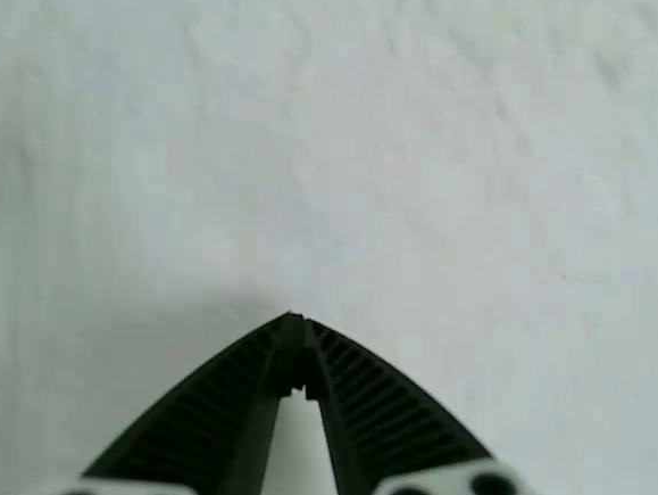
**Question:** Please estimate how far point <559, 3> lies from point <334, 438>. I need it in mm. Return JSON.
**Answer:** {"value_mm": 129}

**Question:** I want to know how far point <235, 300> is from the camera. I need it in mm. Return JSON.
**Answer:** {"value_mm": 141}

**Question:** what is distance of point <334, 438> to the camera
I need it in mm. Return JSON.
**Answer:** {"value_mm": 92}

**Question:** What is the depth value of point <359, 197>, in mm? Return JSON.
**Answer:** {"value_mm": 141}

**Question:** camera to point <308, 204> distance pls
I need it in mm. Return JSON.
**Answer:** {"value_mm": 142}

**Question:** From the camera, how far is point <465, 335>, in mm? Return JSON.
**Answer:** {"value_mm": 134}

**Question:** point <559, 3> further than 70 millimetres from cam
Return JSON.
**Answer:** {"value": true}

